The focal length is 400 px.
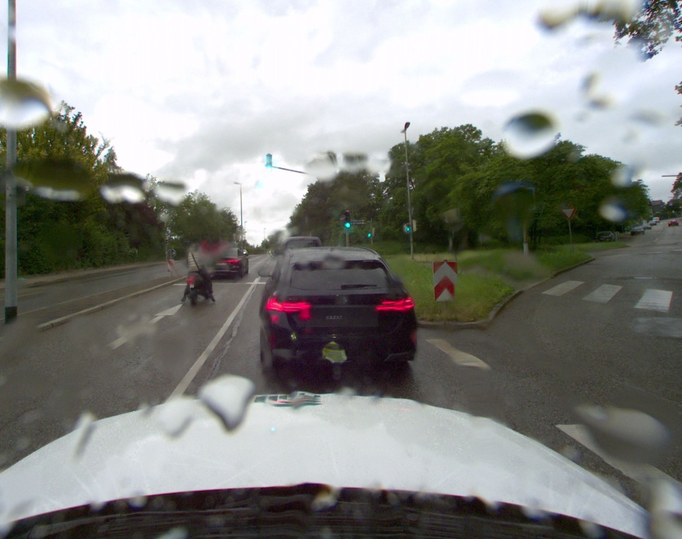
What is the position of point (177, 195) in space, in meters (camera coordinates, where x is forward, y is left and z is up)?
(68.49, 29.65, 13.17)

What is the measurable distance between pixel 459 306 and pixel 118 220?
3580cm

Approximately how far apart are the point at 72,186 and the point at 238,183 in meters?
30.3

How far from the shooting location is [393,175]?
51967 mm

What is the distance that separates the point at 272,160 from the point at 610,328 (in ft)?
49.4

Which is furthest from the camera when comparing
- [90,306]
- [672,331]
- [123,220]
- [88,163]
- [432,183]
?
[432,183]

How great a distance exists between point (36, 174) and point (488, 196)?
2658 cm

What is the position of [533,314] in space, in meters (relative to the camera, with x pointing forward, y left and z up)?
(8.71, -3.70, -0.83)

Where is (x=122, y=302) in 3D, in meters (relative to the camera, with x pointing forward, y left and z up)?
(10.48, 6.09, -0.91)

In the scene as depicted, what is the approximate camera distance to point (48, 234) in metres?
22.5

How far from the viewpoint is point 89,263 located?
92.4ft

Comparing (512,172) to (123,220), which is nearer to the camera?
(512,172)

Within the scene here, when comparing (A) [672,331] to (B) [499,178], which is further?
(B) [499,178]

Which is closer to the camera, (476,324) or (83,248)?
(476,324)

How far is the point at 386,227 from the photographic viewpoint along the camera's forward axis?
165 feet

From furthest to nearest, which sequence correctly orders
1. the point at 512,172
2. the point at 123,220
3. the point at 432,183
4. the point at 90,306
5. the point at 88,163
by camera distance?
the point at 432,183
the point at 123,220
the point at 88,163
the point at 512,172
the point at 90,306

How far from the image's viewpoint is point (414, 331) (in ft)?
14.6

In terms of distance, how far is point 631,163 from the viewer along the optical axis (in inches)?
2483

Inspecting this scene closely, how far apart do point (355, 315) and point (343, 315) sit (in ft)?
0.45

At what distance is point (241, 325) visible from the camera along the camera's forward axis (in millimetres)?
7871

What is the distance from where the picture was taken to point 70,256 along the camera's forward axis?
83.4ft

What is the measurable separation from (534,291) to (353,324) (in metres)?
9.03

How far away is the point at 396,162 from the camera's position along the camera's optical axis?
50.6 m
